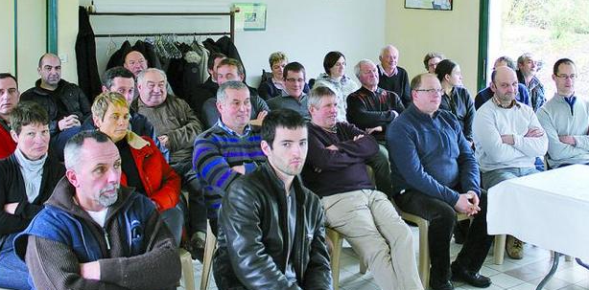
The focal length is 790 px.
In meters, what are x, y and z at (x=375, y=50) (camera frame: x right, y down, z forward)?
(0.83, -0.97, 8.14)

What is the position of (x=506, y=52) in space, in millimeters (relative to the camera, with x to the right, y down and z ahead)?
(2009, -880, 7464)

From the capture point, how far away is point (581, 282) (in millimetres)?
4302

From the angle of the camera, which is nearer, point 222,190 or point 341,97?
point 222,190

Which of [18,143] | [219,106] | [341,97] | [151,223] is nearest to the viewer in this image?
[151,223]

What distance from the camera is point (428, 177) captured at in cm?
422

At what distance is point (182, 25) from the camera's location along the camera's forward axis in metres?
6.93

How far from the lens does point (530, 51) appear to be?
23.9ft

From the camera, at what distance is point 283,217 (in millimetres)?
2837

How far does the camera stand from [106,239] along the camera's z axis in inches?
100.0

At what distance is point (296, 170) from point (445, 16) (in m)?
5.13

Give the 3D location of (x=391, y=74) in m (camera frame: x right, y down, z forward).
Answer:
(0.82, -0.60, 6.68)

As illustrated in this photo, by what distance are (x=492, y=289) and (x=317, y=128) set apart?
1276mm

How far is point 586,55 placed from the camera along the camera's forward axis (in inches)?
269

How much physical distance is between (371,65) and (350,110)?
361mm

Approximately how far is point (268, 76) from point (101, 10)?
5.02ft

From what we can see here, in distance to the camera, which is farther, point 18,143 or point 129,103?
point 129,103

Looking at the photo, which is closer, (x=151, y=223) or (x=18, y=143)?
(x=151, y=223)

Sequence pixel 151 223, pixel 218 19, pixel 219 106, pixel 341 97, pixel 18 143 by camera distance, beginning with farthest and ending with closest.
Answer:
pixel 218 19 → pixel 341 97 → pixel 219 106 → pixel 18 143 → pixel 151 223

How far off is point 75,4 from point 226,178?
298 cm

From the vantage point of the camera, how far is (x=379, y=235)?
12.5 feet

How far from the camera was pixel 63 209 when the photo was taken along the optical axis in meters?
2.49

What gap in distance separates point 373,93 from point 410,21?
2.47 meters
